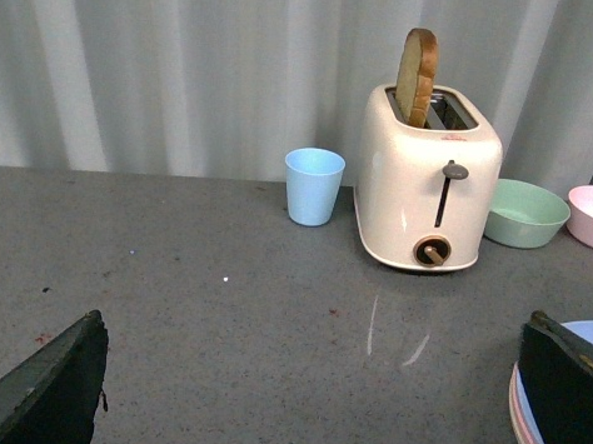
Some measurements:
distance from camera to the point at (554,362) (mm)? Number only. 91
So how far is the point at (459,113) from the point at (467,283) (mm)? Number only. 203
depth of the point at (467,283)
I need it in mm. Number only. 592
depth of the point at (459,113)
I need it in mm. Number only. 610
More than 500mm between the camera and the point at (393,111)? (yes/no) yes
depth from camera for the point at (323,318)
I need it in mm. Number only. 519
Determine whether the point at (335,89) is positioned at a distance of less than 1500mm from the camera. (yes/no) yes
